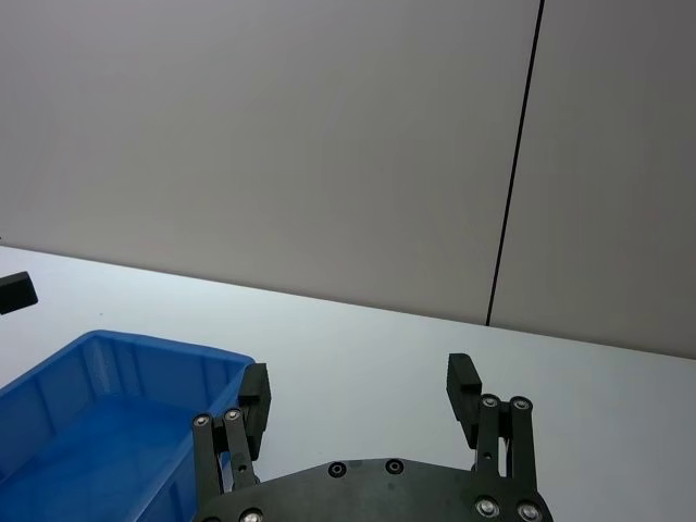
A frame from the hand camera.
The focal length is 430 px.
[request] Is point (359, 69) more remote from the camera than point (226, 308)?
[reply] no
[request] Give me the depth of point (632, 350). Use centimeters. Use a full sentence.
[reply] The estimated depth of point (632, 350) from the camera is 50.6 centimetres.
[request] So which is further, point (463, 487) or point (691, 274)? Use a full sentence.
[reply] Between point (463, 487) and point (691, 274), the object deeper in the scene is point (691, 274).
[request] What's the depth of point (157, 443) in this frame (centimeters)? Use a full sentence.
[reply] In camera coordinates, point (157, 443) has a depth of 37.6 centimetres.
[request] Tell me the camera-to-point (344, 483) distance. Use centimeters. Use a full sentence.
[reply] Looking through the camera, point (344, 483) is about 10.2 centimetres away.
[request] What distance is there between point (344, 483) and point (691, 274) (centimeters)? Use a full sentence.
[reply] As the crow flies, point (344, 483) to point (691, 274) is 53.1 centimetres.
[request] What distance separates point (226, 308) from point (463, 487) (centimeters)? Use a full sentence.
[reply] The vector from point (226, 308) to point (463, 487) has a length of 53.1 centimetres.
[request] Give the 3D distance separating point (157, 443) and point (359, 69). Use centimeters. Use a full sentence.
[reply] As the crow flies, point (157, 443) to point (359, 69) is 44.6 centimetres.
